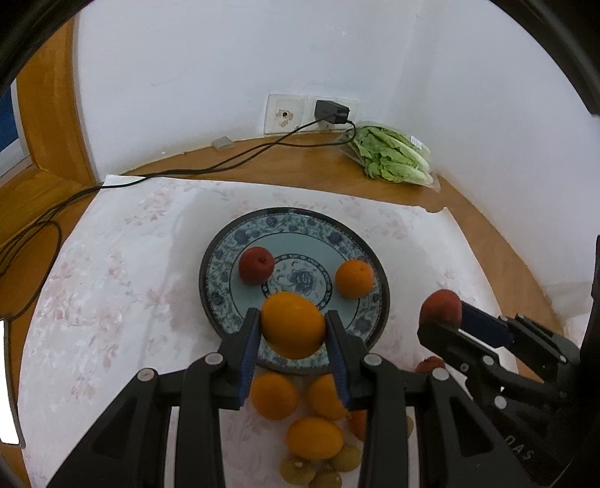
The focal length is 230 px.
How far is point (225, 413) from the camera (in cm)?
13.5
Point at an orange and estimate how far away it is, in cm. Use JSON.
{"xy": [292, 324], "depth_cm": 10.4}
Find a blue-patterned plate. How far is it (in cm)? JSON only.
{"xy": [309, 244], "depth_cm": 24.4}
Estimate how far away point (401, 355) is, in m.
0.186
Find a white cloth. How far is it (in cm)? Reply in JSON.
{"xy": [119, 307], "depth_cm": 16.4}
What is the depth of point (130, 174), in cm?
29.1
